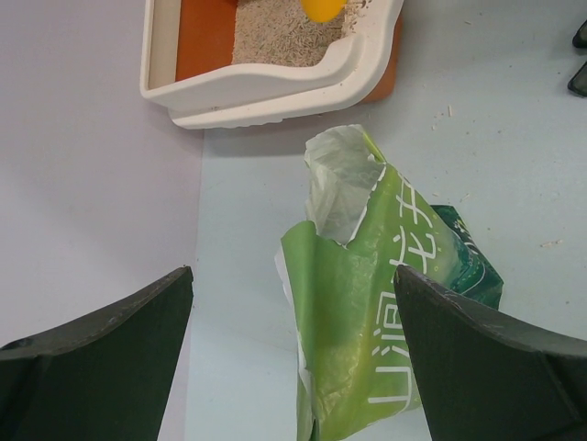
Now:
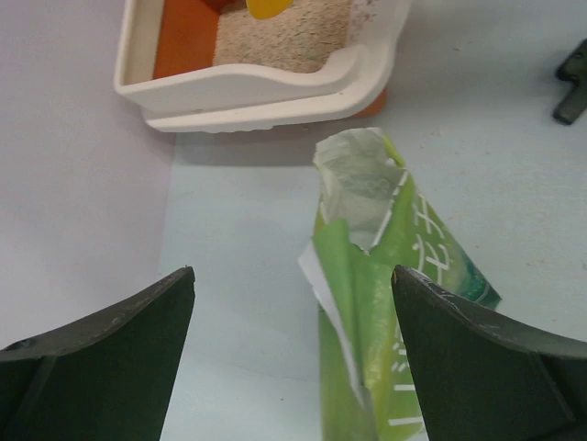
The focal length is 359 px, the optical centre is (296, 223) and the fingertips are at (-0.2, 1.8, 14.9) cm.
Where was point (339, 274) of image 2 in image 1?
[299, 274]
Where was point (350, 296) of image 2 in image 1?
[307, 294]
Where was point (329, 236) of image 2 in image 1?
[293, 239]
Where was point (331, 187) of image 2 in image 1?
[325, 181]
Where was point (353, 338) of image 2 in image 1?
[304, 331]
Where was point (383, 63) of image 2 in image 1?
[380, 50]
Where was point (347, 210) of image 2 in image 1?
[347, 201]
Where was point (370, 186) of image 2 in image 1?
[364, 178]
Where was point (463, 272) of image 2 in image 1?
[454, 259]
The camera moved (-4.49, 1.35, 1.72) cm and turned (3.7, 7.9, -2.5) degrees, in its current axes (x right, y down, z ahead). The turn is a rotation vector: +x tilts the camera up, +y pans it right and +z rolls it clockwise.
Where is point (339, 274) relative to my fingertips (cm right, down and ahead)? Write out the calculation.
In image 1: (299, 274)
Lens distortion: small
Without the rotation = (299, 274) rotated by (-3.7, -7.9, 2.5) degrees = (246, 297)
Disparity in x = 246 - 339 = -93 px
Pixels from centre = 246 - 296 = -50 px
Depth = (focal length × move right - pixels from centre × move ahead) / disparity = (359 × (-4.49) - (-50) × 1.72) / (-93) = (-1611.91 - (-86)) / (-93) = -1525.91 / (-93) = 16.4 cm
Right of the camera = (x - centre x) × depth / focal length = (339 - 296) × 16.4 / 359 = 2.0 cm
Down from the camera = (y - centre y) × depth / focal length = (274 - 223) × 16.4 / 359 = 2.3 cm
From the fingertips = (right, down, depth) - fingertips = (2.0, 2.3, 16.4) - (-0.2, 1.8, 14.9) = (2.2, 0.5, 1.5) cm
Between the fingers? maybe
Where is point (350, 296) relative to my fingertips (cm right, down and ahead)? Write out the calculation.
In image 1: (307, 294)
Lens distortion: small
Without the rotation = (307, 294) rotated by (-3.7, -7.9, 2.5) degrees = (253, 318)
Disparity in x = 253 - 350 = -97 px
Pixels from centre = 253 - 296 = -43 px
Depth = (focal length × move right - pixels from centre × move ahead) / disparity = (359 × (-4.49) - (-43) × 1.72) / (-97) = (-1611.91 - (-73.96)) / (-97) = -1537.95 / (-97) = 15.9 cm
Right of the camera = (x - centre x) × depth / focal length = (350 - 296) × 15.9 / 359 = 2.4 cm
Down from the camera = (y - centre y) × depth / focal length = (296 - 223) × 15.9 / 359 = 3.2 cm
From the fingertips = (right, down, depth) - fingertips = (2.4, 3.2, 15.9) - (-0.2, 1.8, 14.9) = (2.6, 1.4, 1.0) cm
Between the fingers? maybe
